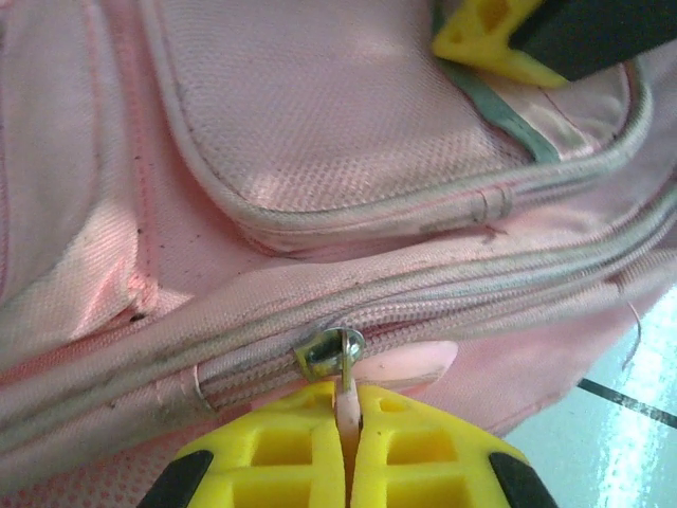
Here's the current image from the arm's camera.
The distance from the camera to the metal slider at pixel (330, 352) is 3.6 inches.
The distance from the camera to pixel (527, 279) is 4.2 inches.
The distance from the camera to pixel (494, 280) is 4.1 inches.
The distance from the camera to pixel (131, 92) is 4.5 inches.
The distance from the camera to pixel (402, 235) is 4.2 inches.
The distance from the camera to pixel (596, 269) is 4.5 inches.
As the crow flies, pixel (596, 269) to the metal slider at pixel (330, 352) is 3.1 inches.
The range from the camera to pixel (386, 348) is 3.9 inches.
